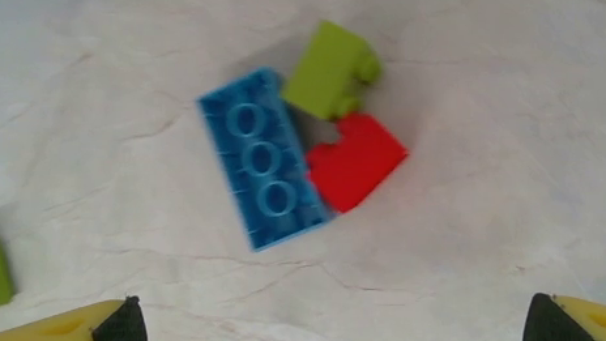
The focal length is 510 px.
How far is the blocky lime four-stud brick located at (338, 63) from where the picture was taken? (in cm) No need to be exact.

Approximately 18 centimeters

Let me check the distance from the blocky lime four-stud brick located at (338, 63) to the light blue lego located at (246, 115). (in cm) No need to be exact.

Approximately 4 centimeters

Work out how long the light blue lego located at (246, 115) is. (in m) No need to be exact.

Approximately 0.06 meters

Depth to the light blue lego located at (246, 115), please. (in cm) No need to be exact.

Approximately 20 centimeters

